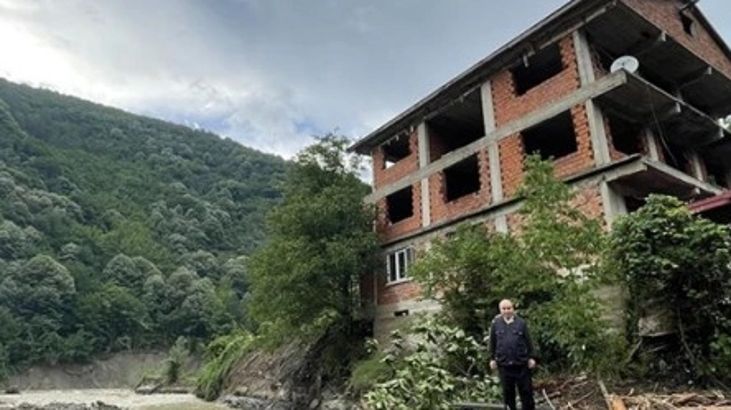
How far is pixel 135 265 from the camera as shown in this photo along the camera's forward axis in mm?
71497

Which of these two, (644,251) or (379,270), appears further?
(379,270)

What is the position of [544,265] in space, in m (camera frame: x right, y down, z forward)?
(4.02, 1.37, 11.39)

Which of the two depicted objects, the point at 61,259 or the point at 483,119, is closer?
the point at 483,119

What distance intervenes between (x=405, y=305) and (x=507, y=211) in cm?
533

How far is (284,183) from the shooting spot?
21.4 m

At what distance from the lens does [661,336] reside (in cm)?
1018

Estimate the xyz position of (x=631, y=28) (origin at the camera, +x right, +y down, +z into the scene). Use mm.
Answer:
(8461, -5601, 16152)

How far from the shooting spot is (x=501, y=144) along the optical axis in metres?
17.4

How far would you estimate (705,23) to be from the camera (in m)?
19.7

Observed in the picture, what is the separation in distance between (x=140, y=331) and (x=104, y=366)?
571cm

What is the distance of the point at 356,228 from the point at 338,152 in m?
3.62

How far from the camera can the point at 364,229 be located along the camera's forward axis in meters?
20.9

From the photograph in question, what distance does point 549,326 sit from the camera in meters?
11.0

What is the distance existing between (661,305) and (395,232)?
38.3 ft

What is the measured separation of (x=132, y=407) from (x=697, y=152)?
29.1 meters

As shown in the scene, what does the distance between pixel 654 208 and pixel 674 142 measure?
10.1m

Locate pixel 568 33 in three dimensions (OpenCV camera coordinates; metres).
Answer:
(6.45, -5.43, 16.09)

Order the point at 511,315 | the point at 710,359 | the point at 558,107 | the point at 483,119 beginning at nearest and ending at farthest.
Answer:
1. the point at 511,315
2. the point at 710,359
3. the point at 558,107
4. the point at 483,119

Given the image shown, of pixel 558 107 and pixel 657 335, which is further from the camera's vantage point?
pixel 558 107

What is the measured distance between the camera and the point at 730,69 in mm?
19736

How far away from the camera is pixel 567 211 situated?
1129 cm

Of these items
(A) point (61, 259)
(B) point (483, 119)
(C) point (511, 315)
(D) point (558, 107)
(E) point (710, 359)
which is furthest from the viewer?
(A) point (61, 259)
